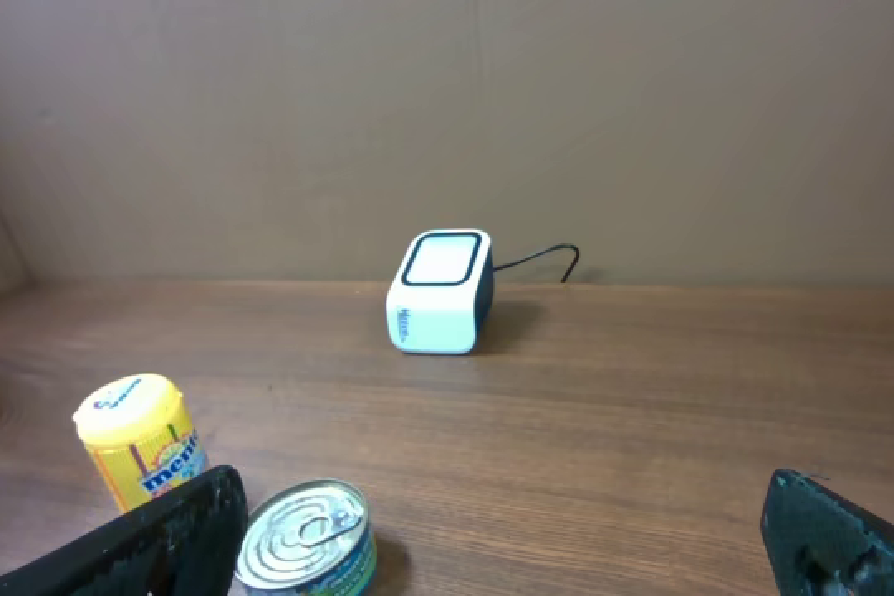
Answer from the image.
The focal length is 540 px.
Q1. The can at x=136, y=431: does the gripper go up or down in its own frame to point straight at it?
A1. down

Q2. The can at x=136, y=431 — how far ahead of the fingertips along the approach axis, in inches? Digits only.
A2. 7.2

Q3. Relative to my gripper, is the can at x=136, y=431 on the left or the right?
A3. left

